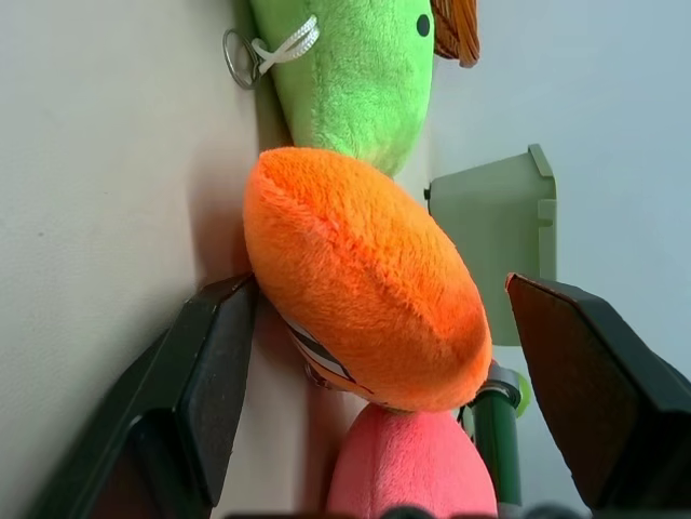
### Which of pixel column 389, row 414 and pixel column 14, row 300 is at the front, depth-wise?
Pixel column 14, row 300.

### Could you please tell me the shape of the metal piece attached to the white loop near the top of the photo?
A round ring

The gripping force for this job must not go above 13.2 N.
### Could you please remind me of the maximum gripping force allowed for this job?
The maximum gripping force allowed is 13.2 N.

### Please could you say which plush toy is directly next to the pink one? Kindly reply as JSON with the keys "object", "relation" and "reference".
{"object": "orange plush toy", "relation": "next to", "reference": "pink plush toy"}

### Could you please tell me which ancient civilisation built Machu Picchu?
The Inca

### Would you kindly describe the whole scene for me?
Three soft plush toys in green, orange and pink sit close together on a pale surface, with the orange one between two dark gripper jaws. A grey-green container, a dark green cylindrical object and part of something brown and woven-looking are also in view. The background is plain and light.

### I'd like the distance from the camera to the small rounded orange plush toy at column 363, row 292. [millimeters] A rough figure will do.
83 millimetres.

